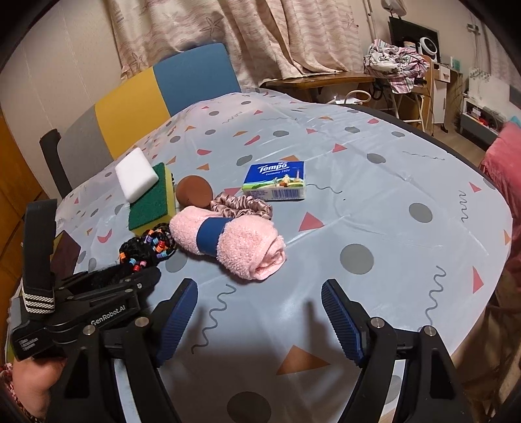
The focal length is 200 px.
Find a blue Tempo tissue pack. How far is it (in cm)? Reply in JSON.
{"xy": [277, 181], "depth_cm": 22.3}
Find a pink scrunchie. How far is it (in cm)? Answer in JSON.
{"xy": [241, 204], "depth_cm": 22.7}
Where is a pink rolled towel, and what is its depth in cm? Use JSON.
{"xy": [241, 240], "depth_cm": 15.5}
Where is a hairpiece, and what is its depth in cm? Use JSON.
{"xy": [146, 247], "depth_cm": 20.0}
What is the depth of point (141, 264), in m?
0.189
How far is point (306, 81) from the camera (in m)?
0.710
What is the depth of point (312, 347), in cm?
11.9
